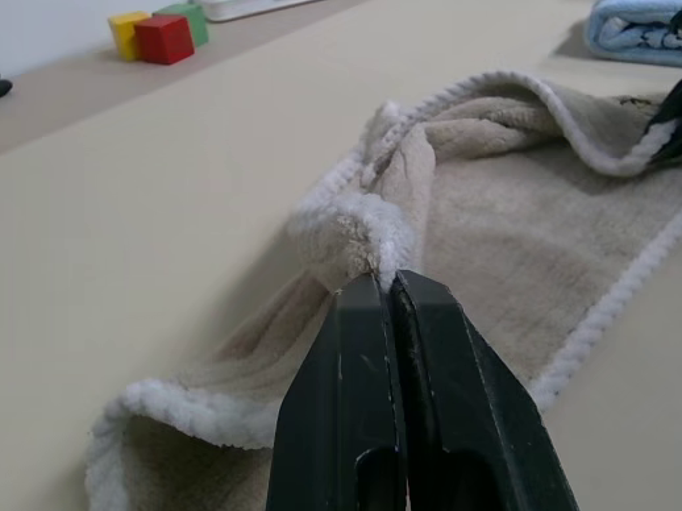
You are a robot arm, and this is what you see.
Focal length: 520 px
Pick the nearer of the point at (458,196) and the point at (78,125). -> The point at (458,196).
closest to cam between the point at (252,465) and the point at (129,66)? -> The point at (252,465).
Find the depth of the point at (552,399). (in centimetres) -> 17.3 cm.
For this image, determine the depth of the point at (66,124). (in centimetres) -> 41.7 cm.
Not the pixel distance, the real one: how far is the point at (458,196) from the point at (252,465) (centimetres)? -> 17.7 cm.
depth of the point at (349,187)
(in centimetres) -> 24.4 cm.
